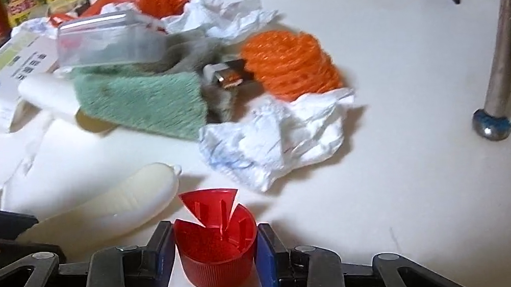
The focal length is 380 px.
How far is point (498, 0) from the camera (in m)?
0.341
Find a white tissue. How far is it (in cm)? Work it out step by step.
Location: (281, 136)
Opposite edges: (212, 168), (345, 113)
Span in pixels = √((345 − 212)² + (168 − 113)²) = 144 px
True span ≈ 8.1 cm
Depth = focal length × true span / span in pixels = 380 × 8.1 / 144 = 21.4 cm
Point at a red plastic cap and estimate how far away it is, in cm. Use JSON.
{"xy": [216, 251], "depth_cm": 14.0}
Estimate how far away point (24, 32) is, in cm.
40.2
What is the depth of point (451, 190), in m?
0.175
